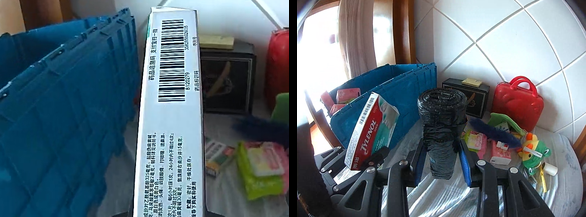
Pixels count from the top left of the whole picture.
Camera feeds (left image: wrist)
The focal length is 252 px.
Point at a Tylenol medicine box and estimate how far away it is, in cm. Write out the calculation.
Pixel: (169, 160)
Edge pixels: (137, 160), (203, 162)
Apparent size = sqrt((203 - 137)**2 + (162 - 160)**2) = 66 px
Physical size ~ 2.1 cm
Depth = focal length * physical size / apparent size = 252 * 2.1 / 66 = 8.0 cm
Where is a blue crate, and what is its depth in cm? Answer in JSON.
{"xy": [31, 160], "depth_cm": 21.5}
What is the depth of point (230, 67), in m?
0.609
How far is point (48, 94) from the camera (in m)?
0.241
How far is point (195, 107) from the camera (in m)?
0.085
